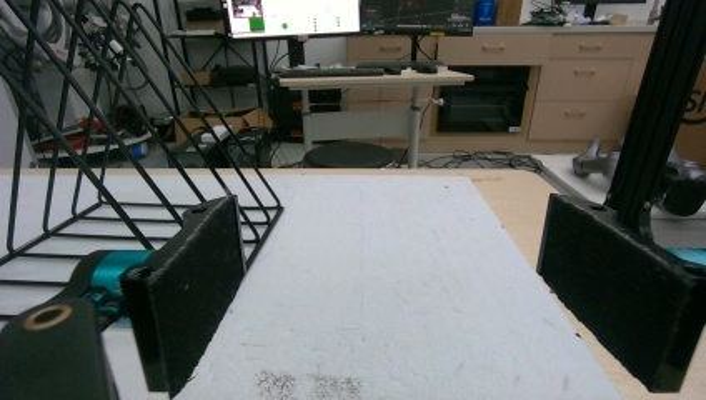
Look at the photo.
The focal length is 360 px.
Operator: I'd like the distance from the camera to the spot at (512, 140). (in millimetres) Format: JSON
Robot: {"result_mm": 2604}
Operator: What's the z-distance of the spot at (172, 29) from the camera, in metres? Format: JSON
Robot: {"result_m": 2.97}
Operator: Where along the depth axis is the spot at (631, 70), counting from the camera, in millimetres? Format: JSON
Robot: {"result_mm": 2378}
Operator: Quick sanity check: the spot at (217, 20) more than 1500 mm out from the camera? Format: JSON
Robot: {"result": true}
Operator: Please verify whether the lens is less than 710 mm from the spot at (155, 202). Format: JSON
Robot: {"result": true}
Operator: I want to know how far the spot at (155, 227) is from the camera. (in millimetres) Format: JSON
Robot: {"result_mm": 325}
